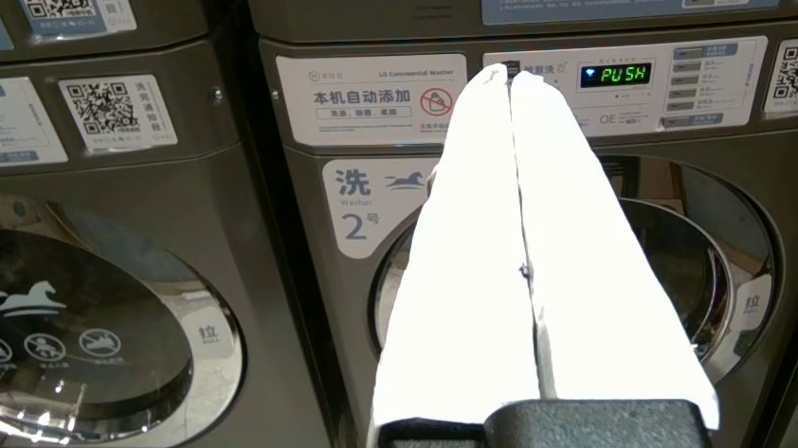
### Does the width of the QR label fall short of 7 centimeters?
No

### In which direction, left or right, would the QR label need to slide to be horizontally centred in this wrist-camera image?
right

